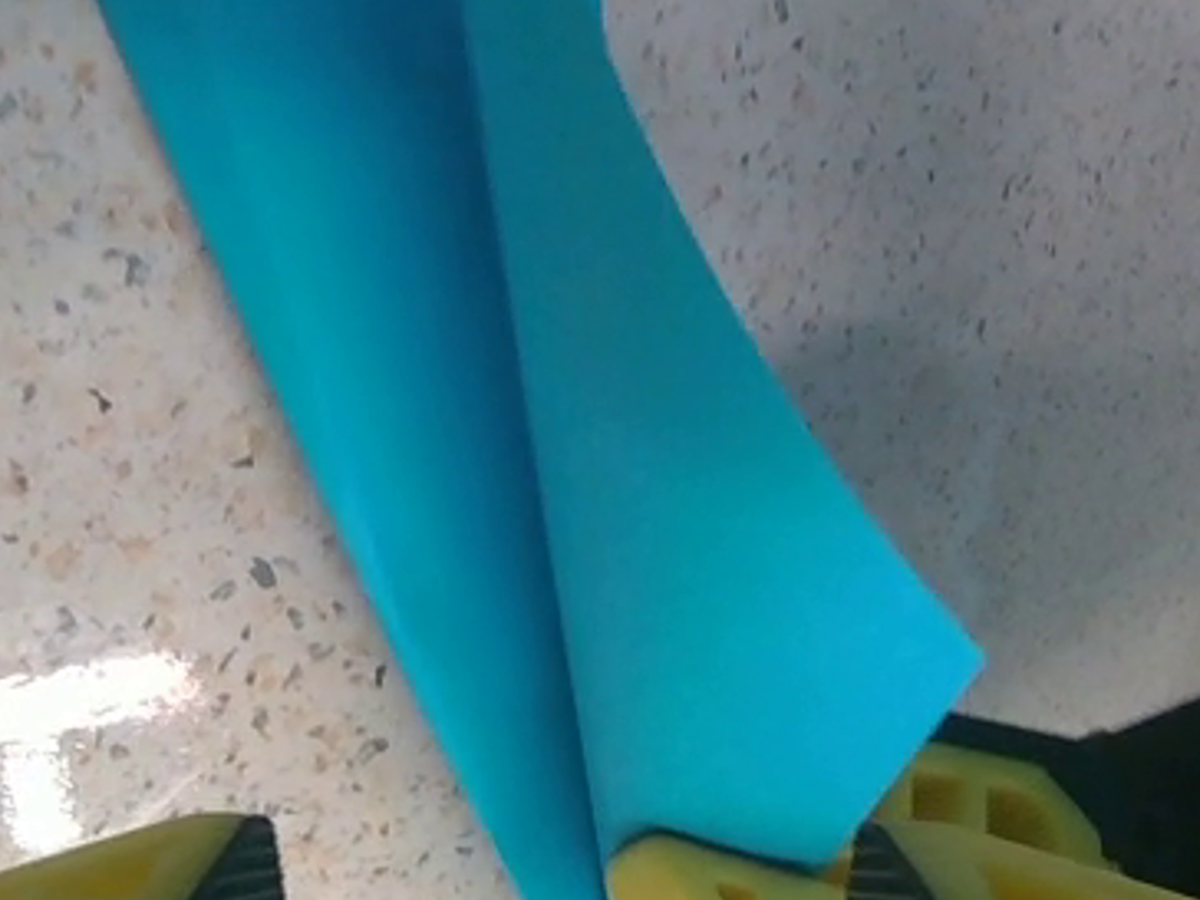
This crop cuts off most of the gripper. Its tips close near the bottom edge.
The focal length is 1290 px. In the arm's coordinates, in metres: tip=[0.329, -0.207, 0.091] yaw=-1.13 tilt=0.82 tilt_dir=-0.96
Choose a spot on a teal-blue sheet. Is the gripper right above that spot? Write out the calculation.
Teal-blue sheet: pixel (654, 621)
Going straight down, the gripper lands at: (61, 541)
Gap right in the image: about 0.047 m
Gap up in the image: about -0.010 m
Image right, in the arm's axes = (cos(yaw), sin(yaw)) = (cos(-1.13), sin(-1.13)) = (0.427, -0.904)
Image up, in the arm's axes = (-sin(yaw), cos(yaw)) = (0.904, 0.427)
Move = gap right * image right + gap up * image up = 0.047 * (0.427, -0.904) + (-0.010) * (0.904, 0.427) = (0.011, -0.047) m
New position = tip + move = (0.329, -0.207) + (0.011, -0.047) = (0.340, -0.254) m
Length of the move = sqrt(0.011^2 + (-0.047)^2) = 0.048 m
Lined up (within 0.02 m)? 0.048 >= 0.02, so no
